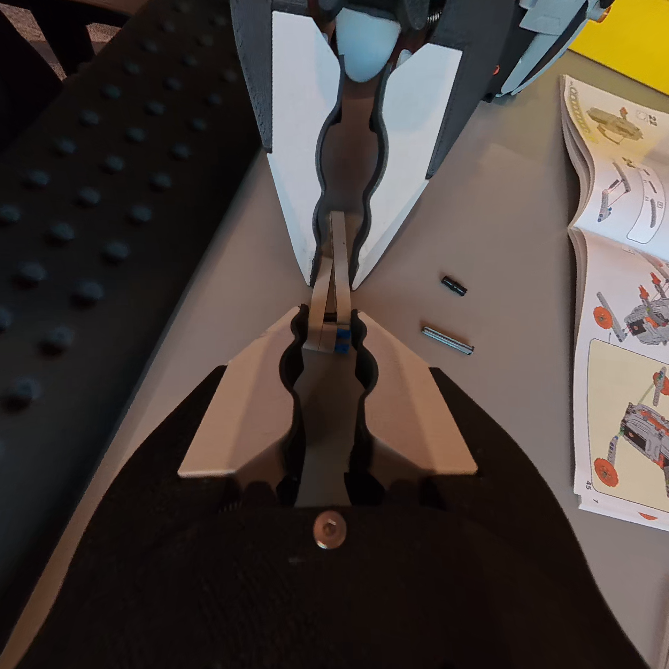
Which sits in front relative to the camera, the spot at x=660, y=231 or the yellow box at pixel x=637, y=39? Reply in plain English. The nearer one is the spot at x=660, y=231.
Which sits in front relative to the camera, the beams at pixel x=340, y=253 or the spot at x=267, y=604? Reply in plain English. The nearer one is the spot at x=267, y=604.
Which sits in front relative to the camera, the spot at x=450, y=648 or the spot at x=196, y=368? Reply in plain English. The nearer one is the spot at x=450, y=648.
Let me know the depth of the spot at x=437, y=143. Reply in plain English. Roughly 0.114 metres.
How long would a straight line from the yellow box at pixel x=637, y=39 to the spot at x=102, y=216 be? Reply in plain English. Roughly 0.464 metres.
